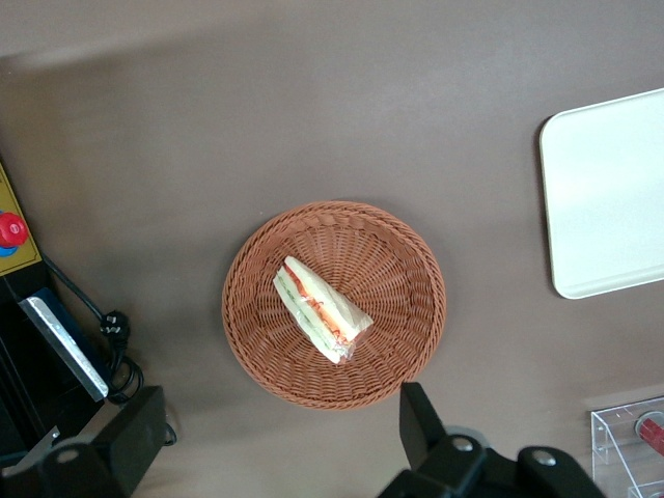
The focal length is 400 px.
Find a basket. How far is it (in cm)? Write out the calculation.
Location: (395, 259)
Opposite edges: (222, 305), (445, 305)
Size in pixels = 445 - 222 = 223 px
Physical size ~ 29.2 cm
Depth = focal length * physical size / size in pixels = 400 * 29.2 / 223 = 52.4 cm
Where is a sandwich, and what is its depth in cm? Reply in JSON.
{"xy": [320, 309], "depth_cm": 48.8}
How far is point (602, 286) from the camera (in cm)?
58.7
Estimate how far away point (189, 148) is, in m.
0.527
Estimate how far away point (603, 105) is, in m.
0.524
